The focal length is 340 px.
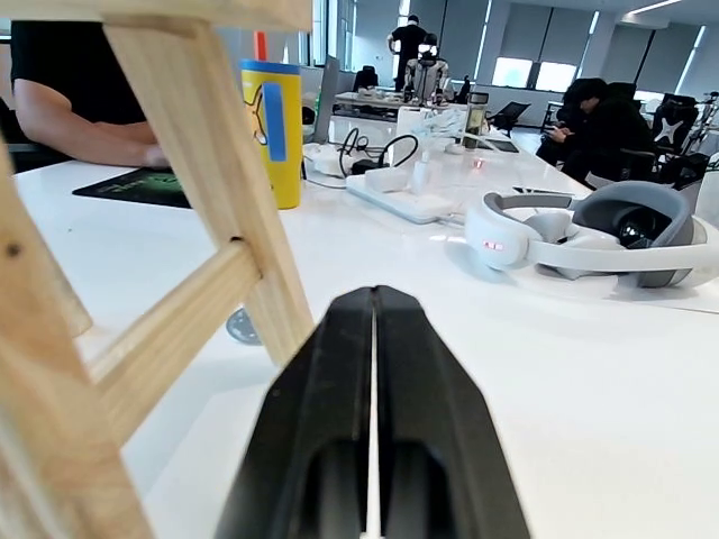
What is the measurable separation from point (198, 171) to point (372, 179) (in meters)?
0.487

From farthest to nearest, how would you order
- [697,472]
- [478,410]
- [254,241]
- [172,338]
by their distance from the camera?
[697,472] > [254,241] > [172,338] > [478,410]

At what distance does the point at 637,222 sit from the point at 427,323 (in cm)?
52.0

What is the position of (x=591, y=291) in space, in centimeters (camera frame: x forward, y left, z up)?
(40.3, -26.7, -0.7)

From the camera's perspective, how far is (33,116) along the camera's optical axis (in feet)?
2.235

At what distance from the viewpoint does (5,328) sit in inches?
2.39

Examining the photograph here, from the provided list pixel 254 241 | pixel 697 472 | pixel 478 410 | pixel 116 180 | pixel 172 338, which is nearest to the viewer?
pixel 478 410

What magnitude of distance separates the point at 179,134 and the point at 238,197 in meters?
0.031

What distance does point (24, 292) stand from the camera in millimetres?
64

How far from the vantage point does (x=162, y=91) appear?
0.124m

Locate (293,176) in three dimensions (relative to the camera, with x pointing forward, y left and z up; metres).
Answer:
(0.555, 0.115, 0.177)

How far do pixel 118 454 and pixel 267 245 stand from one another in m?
0.099

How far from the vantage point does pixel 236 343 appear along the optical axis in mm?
283

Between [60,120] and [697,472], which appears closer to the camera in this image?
[697,472]

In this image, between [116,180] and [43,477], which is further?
[116,180]

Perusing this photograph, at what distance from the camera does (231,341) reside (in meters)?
0.284

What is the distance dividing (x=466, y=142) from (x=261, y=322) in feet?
3.971

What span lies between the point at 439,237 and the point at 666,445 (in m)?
0.355

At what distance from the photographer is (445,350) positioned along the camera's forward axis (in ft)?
0.233

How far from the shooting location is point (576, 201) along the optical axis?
1.663 ft

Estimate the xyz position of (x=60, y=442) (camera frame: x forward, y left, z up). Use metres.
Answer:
(0.068, 0.061, -0.032)

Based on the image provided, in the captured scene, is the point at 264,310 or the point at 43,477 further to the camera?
the point at 264,310

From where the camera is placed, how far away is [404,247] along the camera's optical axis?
0.484 metres
